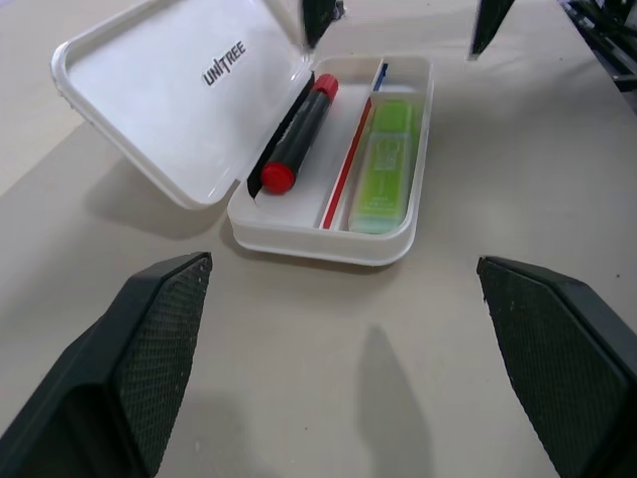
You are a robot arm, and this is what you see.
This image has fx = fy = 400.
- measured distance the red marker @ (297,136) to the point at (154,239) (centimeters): 9.9
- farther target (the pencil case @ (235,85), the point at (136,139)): pencil case @ (235,85)
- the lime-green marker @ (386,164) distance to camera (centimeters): 21.1
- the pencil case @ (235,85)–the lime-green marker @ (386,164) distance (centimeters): 10.2
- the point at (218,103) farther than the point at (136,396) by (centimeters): 15.9
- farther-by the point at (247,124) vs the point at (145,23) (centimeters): 3.9
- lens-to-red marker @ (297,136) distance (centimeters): 23.5
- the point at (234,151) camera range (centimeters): 22.0
